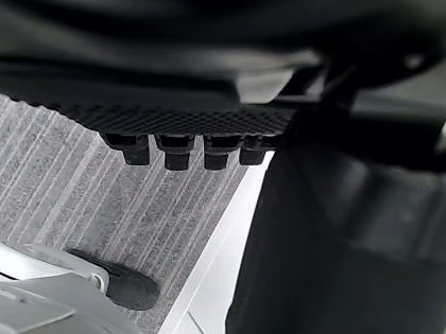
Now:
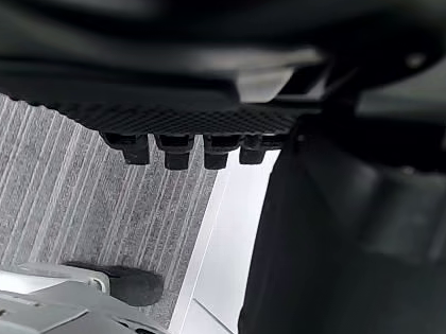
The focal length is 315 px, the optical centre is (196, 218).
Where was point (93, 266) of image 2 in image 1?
[96, 260]
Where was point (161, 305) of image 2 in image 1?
[155, 311]
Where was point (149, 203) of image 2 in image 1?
[163, 206]
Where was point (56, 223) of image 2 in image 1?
[68, 209]
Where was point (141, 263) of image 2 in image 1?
[143, 265]
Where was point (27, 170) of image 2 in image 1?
[51, 152]
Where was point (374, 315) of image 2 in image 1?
on the gripper
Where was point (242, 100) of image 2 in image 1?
on the gripper
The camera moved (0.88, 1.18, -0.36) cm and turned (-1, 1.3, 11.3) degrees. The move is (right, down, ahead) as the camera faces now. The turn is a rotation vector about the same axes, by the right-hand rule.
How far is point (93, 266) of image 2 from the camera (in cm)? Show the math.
In image 1: (96, 260)
Lens distortion: small
Corrected for the turn = (96, 260) rotated by (1, -1.3, -11.3) degrees = (98, 274)
Parallax in y = 274 - 266 = 8 px, too small to triangulate
Depth ≈ 58.3 cm
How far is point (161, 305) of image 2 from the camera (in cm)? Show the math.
In image 1: (155, 311)
Lens distortion: small
Corrected for the turn = (155, 311) rotated by (1, -1.3, -11.3) degrees = (166, 312)
Parallax in y = 312 - 305 = 7 px, too small to triangulate
Depth ≈ 61.1 cm
